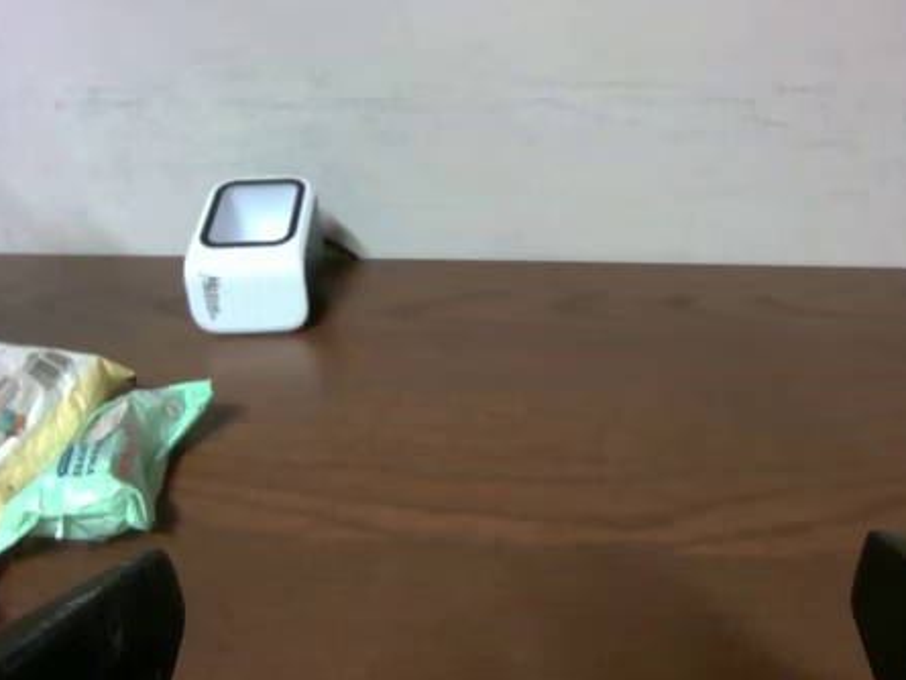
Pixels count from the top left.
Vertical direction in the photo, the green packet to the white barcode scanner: up.
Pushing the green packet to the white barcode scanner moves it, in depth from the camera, farther
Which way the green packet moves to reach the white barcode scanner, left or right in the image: right.
